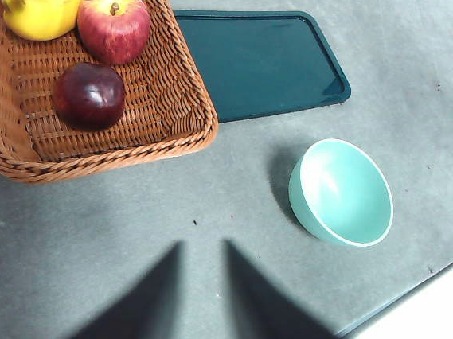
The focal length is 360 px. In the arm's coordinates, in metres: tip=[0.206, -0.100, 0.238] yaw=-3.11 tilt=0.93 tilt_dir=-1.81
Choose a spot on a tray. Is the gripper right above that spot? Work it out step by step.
Tray: pixel (258, 62)
Where the gripper would land: (118, 322)
Error right in the picture ≈ 0.146 m
Error up in the picture ≈ 0.329 m
Picture right, in the arm's axes = (cos(yaw), sin(yaw)) = (cos(-3.11), sin(-3.11)) = (-1.000, -0.032)
Picture up, in the arm's axes = (-sin(yaw), cos(yaw)) = (0.032, -1.000)
Move = error right · picture right + error up · picture up = 0.146 · (-1.000, -0.032) + 0.329 · (0.032, -1.000) = (-0.135, -0.334) m
Target = tip + move = (0.206, -0.100) + (-0.135, -0.334) = (0.071, -0.434) m
Distance to move = √((-0.135)² + (-0.334)²) = 0.360 m
Lined up (within 0.02 m)? 0.360 ≥ 0.02, so no
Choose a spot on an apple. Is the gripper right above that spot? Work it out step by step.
Apple: pixel (115, 21)
Where the gripper would land: (118, 322)
Error right in the picture ≈ -0.044 m
Error up in the picture ≈ 0.247 m
Picture right, in the arm's axes = (cos(yaw), sin(yaw)) = (cos(-3.11), sin(-3.11)) = (-1.000, -0.032)
Picture up, in the arm's axes = (-sin(yaw), cos(yaw)) = (0.032, -1.000)
Move = error right · picture right + error up · picture up = -0.044 · (-1.000, -0.032) + 0.247 · (0.032, -1.000) = (0.052, -0.246) m
Target = tip + move = (0.206, -0.100) + (0.052, -0.246) = (0.258, -0.346) m
Distance to move = √(0.052² + (-0.246)²) = 0.251 m
Lined up (within 0.02 m)? 0.251 ≥ 0.02, so no
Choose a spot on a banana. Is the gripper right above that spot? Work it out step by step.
Banana: pixel (51, 7)
Where the gripper would land: (118, 322)
Error right in the picture ≈ -0.101 m
Error up in the picture ≈ 0.254 m
Picture right, in the arm's axes = (cos(yaw), sin(yaw)) = (cos(-3.11), sin(-3.11)) = (-1.000, -0.032)
Picture up, in the arm's axes = (-sin(yaw), cos(yaw)) = (0.032, -1.000)
Move = error right · picture right + error up · picture up = -0.101 · (-1.000, -0.032) + 0.254 · (0.032, -1.000) = (0.109, -0.251) m
Target = tip + move = (0.206, -0.100) + (0.109, -0.251) = (0.315, -0.351) m
Distance to move = √(0.109² + (-0.251)²) = 0.274 m
Lined up (within 0.02 m)? 0.274 ≥ 0.02, so no
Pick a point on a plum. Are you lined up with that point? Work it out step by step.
Plum: pixel (88, 95)
Where the gripper would land: (118, 322)
Error right in the picture ≈ -0.055 m
Error up in the picture ≈ 0.165 m
Picture right, in the arm's axes = (cos(yaw), sin(yaw)) = (cos(-3.11), sin(-3.11)) = (-1.000, -0.032)
Picture up, in the arm's axes = (-sin(yaw), cos(yaw)) = (0.032, -1.000)
Move = error right · picture right + error up · picture up = -0.055 · (-1.000, -0.032) + 0.165 · (0.032, -1.000) = (0.060, -0.163) m
Target = tip + move = (0.206, -0.100) + (0.060, -0.163) = (0.266, -0.263) m
Distance to move = √(0.060² + (-0.163)²) = 0.174 m
Lined up (within 0.02 m)? 0.174 ≥ 0.02, so no
